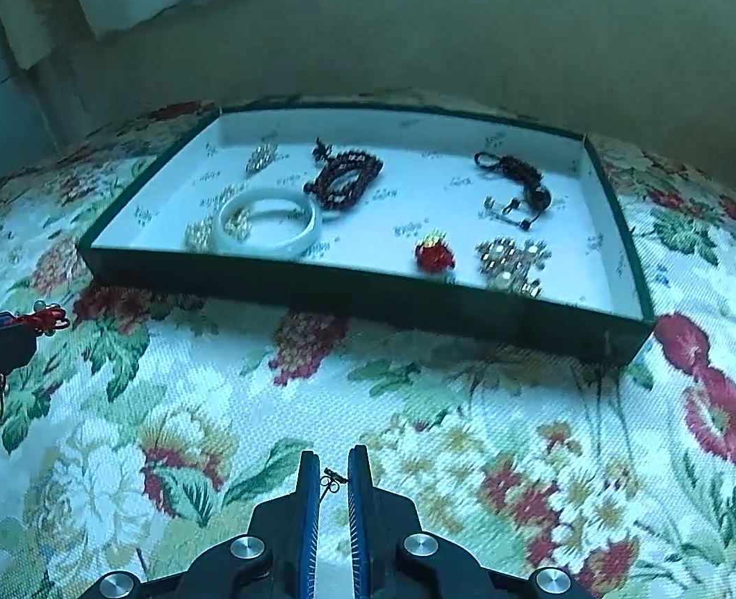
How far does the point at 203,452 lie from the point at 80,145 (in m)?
0.587

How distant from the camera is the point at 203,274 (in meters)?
0.217

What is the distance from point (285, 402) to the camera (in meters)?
0.186

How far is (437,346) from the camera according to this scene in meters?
0.205

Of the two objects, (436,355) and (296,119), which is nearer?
(436,355)

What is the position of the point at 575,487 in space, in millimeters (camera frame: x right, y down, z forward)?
(90, 76, 152)

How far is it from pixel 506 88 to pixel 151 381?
547 mm

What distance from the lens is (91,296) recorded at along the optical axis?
0.243 m

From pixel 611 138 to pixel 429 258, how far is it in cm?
38.0

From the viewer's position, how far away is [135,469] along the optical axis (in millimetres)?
161

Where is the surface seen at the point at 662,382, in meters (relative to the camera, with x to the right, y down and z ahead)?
(0.159, 0.038, 0.185)

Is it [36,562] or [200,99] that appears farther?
[200,99]

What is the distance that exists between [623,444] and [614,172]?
32.0 cm

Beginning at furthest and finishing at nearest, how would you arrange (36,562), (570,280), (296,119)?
(296,119) → (570,280) → (36,562)

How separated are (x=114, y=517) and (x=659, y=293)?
0.329 metres

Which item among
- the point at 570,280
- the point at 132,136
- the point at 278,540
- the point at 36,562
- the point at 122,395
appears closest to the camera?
the point at 278,540

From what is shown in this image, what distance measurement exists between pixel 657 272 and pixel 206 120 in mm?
386

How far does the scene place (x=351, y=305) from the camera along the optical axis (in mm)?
210

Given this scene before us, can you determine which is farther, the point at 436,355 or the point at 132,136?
the point at 132,136

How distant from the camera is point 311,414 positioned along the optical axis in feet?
0.593

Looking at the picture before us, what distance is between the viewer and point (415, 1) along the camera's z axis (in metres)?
0.451

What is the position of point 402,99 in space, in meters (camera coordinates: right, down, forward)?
(0.042, -0.228, 0.445)

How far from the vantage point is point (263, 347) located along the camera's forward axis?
0.207 metres
